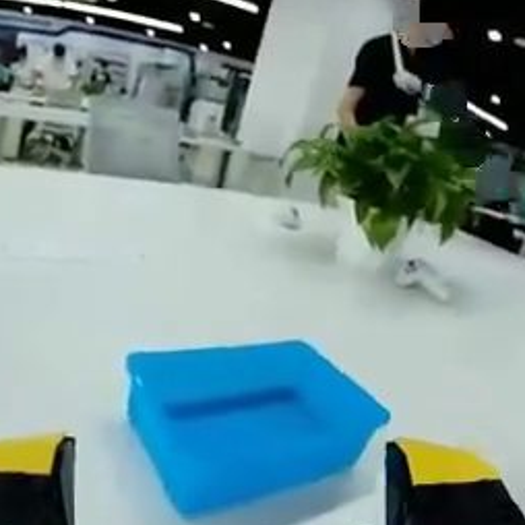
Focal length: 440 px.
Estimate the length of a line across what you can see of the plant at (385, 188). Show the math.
Physical span ≈ 23.7 cm
Edges: (385, 120), (385, 249)
Span in pixels = 249 - 120 = 129 px
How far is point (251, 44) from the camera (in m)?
4.952
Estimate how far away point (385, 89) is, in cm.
162.9
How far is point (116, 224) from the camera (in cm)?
76.0
